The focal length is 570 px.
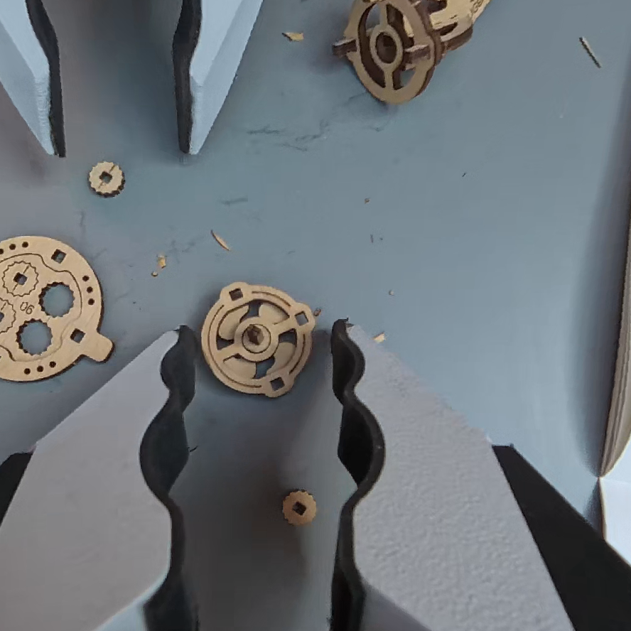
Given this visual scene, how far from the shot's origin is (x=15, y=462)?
0.085 meters

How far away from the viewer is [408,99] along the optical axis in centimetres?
16.7

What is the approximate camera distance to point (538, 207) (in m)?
0.173

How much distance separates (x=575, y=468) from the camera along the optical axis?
0.520 ft

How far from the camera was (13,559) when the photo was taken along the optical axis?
0.069 metres

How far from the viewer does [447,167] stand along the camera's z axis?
0.570ft

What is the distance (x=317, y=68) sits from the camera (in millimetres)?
177

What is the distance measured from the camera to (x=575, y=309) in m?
0.168

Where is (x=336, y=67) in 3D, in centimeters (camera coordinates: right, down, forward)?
(0.5, -7.0, 17.8)

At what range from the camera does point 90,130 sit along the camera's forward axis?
0.168 m
